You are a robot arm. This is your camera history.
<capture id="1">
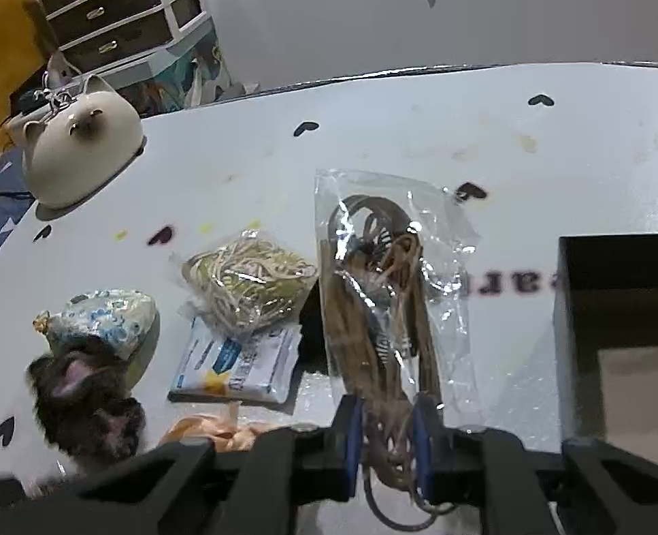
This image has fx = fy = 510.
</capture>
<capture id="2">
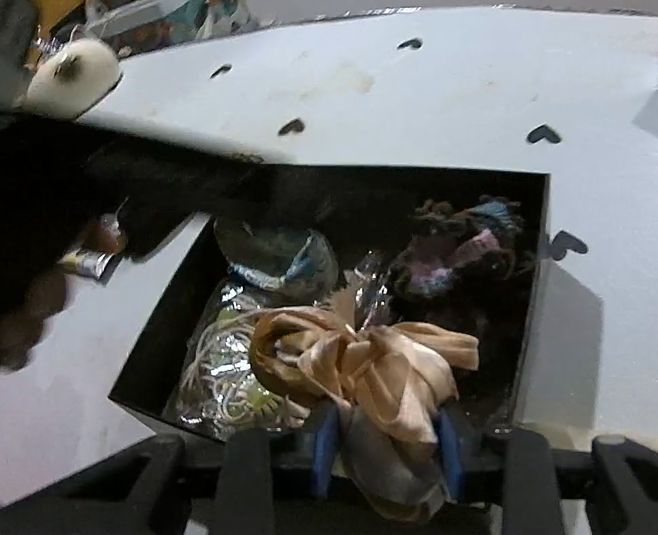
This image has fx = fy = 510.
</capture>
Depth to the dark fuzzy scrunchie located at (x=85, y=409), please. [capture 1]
287 mm

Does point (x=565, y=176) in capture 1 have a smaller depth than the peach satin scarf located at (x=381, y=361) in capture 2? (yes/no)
no

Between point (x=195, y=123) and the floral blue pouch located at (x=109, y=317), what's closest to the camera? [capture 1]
the floral blue pouch located at (x=109, y=317)

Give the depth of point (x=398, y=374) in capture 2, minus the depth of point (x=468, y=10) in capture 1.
-914 mm

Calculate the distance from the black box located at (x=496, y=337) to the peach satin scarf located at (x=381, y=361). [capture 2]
123 mm

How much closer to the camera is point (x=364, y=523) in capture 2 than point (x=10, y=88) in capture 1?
925 mm

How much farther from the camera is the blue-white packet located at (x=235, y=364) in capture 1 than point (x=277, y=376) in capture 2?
182 mm

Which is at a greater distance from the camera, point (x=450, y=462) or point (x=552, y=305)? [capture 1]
point (x=552, y=305)

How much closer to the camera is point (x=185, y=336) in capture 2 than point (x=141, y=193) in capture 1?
268 mm

